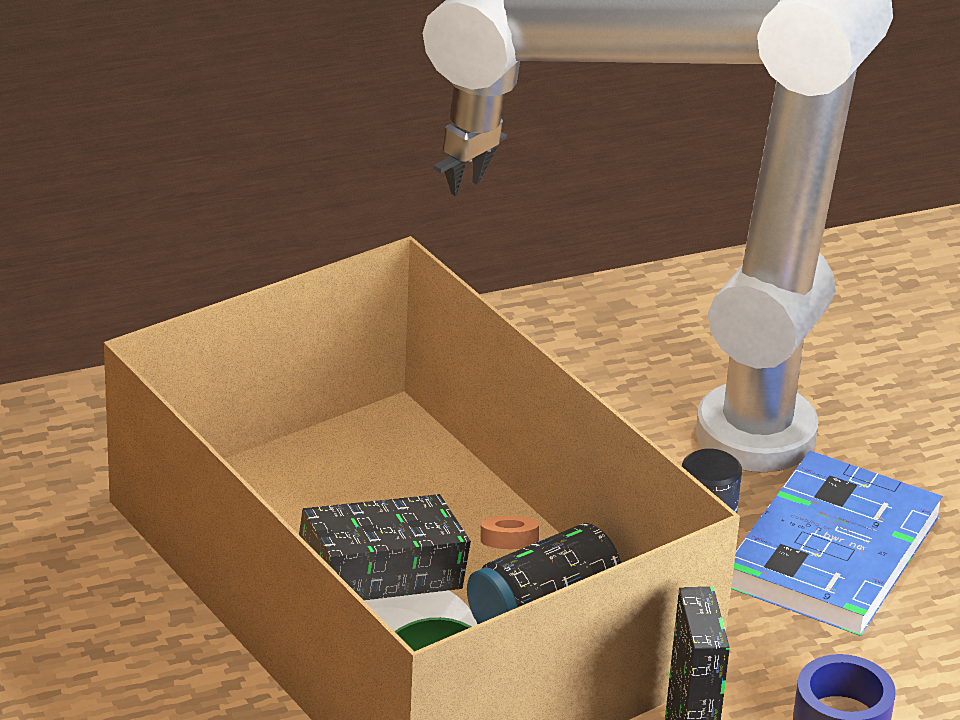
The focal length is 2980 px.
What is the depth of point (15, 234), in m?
5.214
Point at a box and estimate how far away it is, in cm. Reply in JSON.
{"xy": [390, 545], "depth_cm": 316.5}
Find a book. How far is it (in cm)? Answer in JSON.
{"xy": [834, 542], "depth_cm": 330.1}
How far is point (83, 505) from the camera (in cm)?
334.3
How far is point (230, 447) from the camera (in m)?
3.414
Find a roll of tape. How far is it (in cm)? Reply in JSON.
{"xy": [509, 532], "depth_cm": 319.6}
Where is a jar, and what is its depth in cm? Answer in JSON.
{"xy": [539, 570], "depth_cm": 314.5}
